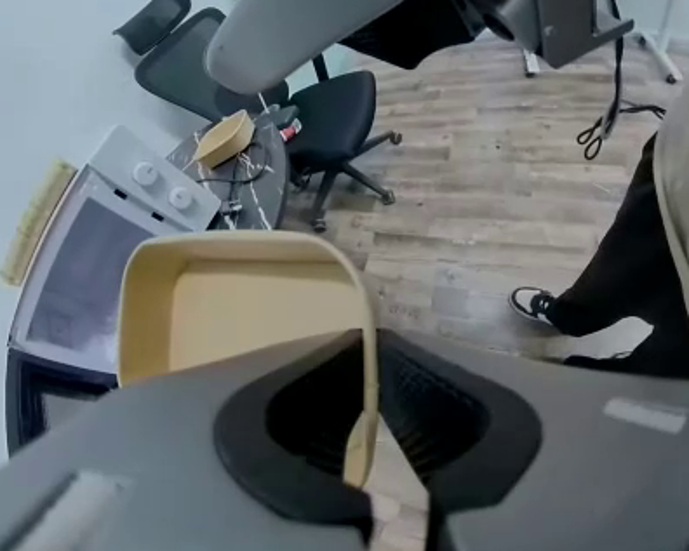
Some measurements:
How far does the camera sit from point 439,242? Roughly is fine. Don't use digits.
One hundred four centimetres.
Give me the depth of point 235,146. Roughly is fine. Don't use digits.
Fifty-four centimetres.
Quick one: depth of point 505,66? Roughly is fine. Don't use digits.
One hundred ten centimetres.
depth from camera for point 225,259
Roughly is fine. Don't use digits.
Sixteen centimetres.
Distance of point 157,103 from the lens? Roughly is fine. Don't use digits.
Eighty centimetres.
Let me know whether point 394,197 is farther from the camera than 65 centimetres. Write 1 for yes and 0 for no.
1
